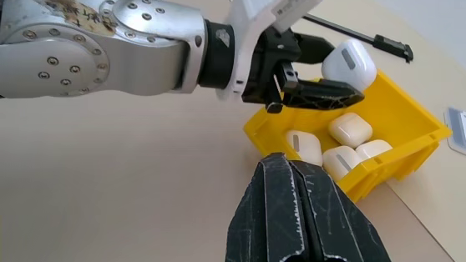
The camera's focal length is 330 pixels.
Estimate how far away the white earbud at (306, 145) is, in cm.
33.0
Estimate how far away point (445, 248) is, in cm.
31.2
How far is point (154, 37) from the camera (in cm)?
20.4
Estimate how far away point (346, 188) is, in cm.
25.7
